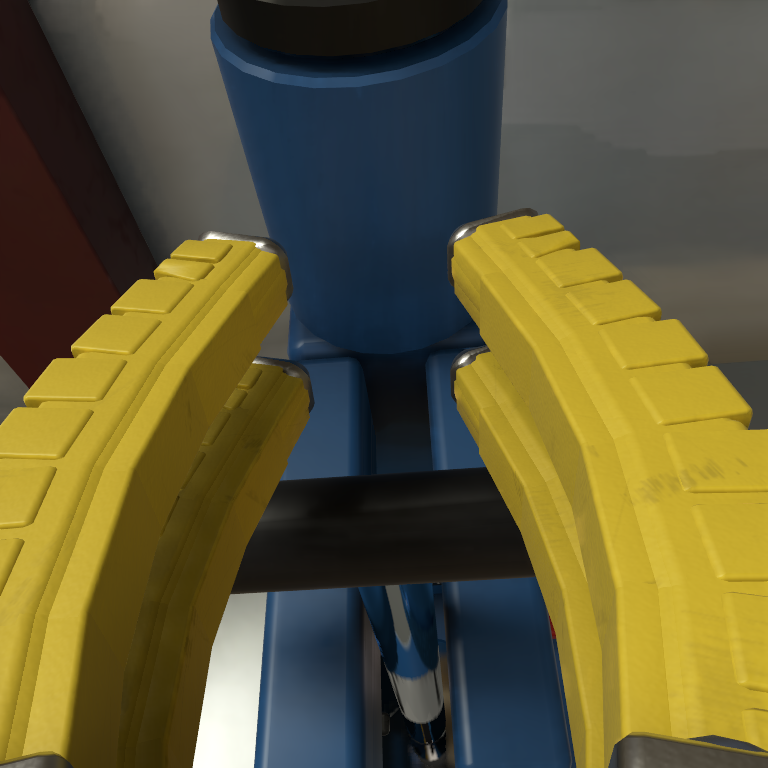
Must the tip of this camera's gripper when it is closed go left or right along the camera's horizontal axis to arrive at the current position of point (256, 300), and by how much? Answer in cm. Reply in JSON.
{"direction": "left", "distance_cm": 2.1}

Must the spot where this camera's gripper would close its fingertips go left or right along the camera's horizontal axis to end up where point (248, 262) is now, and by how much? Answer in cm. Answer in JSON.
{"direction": "left", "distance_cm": 2.3}

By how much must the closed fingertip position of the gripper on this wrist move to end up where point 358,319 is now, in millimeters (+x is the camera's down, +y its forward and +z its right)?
(-16, 143, -9)

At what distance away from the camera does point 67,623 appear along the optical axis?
2.81 inches

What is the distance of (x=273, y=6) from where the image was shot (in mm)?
196

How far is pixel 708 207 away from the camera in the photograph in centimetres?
72.4

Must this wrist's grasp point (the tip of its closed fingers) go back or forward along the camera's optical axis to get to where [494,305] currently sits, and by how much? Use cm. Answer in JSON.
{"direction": "back", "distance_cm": 3.2}

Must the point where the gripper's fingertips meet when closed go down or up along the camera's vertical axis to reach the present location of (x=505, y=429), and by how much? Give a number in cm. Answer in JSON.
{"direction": "down", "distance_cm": 2.0}

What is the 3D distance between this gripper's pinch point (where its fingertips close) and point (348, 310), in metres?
0.142

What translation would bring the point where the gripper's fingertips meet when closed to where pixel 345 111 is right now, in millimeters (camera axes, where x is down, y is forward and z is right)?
(-71, 65, -10)

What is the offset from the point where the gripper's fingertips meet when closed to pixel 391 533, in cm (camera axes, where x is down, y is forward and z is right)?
(4.7, 1.9, 0.4)

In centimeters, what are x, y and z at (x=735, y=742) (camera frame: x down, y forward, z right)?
(2.8, 5.5, 2.8)

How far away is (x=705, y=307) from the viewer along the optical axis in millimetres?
850

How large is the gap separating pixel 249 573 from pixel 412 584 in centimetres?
4.5

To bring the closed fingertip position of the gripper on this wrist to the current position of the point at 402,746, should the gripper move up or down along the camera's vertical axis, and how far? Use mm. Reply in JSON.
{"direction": "down", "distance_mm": 208}

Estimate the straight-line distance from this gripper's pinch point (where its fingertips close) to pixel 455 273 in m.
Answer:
0.023

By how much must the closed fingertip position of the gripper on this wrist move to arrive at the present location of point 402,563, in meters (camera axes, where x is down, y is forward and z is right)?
(0.054, 0.020, 0.006)

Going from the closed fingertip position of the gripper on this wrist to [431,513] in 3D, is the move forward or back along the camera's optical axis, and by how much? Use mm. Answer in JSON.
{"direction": "forward", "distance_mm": 19}

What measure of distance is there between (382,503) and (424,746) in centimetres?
26.9
